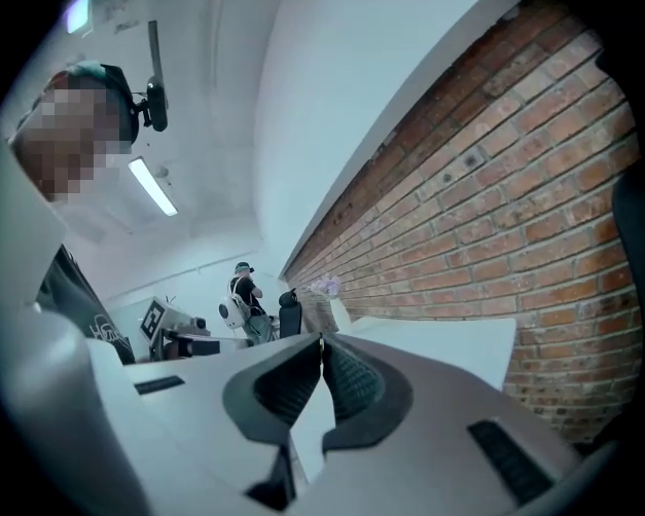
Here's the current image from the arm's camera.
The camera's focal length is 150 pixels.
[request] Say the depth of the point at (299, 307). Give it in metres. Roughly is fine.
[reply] The depth of the point at (299, 307) is 1.4 m.
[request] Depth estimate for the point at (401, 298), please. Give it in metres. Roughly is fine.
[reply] The point at (401, 298) lies at roughly 0.7 m from the camera.
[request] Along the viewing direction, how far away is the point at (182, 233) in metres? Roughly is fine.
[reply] The distance from the camera to the point at (182, 233) is 2.6 m.
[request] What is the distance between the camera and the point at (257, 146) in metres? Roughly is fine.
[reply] The photo places the point at (257, 146) at a depth of 1.6 m.
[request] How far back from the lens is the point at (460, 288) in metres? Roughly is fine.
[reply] Measured from the camera, the point at (460, 288) is 0.4 m away.
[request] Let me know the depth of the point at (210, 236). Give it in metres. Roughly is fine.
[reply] The distance from the camera to the point at (210, 236) comes out to 2.9 m.
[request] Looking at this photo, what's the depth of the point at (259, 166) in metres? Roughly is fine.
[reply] The point at (259, 166) lies at roughly 1.8 m from the camera.
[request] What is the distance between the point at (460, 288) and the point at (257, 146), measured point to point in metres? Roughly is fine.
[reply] Measured point to point, the point at (460, 288) and the point at (257, 146) are 2.3 m apart.
